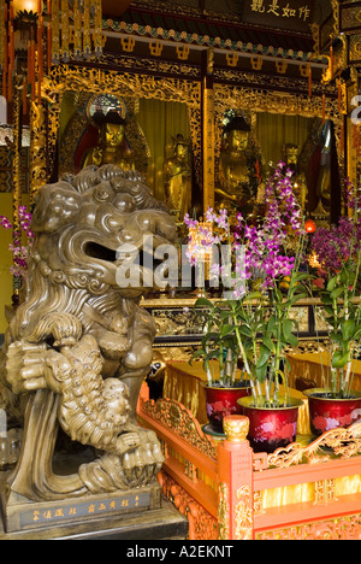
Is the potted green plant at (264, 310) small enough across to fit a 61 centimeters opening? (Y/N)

Y

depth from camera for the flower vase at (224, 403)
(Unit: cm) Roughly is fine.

354 centimeters

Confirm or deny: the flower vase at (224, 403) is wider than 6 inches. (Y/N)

Y

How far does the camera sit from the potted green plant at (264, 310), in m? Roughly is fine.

3.52 meters

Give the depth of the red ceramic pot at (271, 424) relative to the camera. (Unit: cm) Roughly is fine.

309 centimeters

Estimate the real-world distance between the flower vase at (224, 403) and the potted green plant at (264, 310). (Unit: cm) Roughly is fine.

46 centimeters

